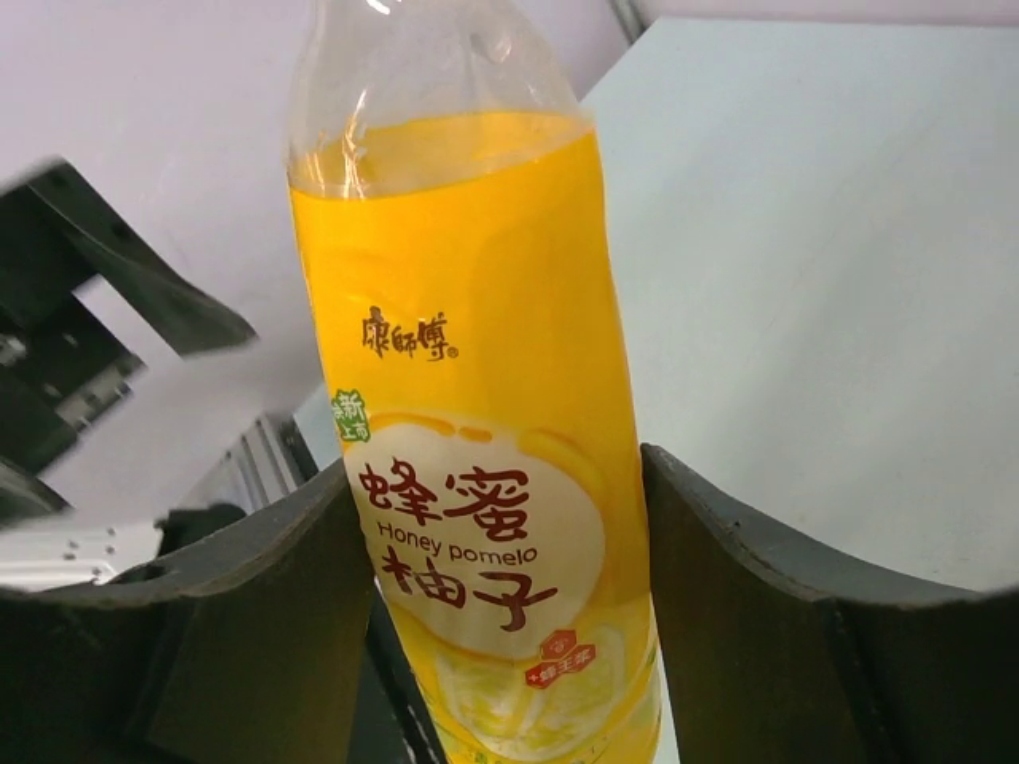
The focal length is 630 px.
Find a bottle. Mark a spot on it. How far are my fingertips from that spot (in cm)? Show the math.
Where the fingertips would meet: at (511, 456), depth ≈ 14.9 cm
Bottle: at (443, 171), depth ≈ 9.0 cm
Ahead = object depth - fingertip depth = 9.0 - 14.9 = -5.9 cm
Right of the fingertips ≈ -0.9 cm
Down from the fingertips ≈ -4.8 cm
Straight-line distance = √(ahead² + right² + down²) = √((-5.9)² + (-0.9)² + (-4.8)²) = 7.7 cm
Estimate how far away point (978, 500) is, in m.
0.345
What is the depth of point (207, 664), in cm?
6.4
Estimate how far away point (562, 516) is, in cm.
11.0
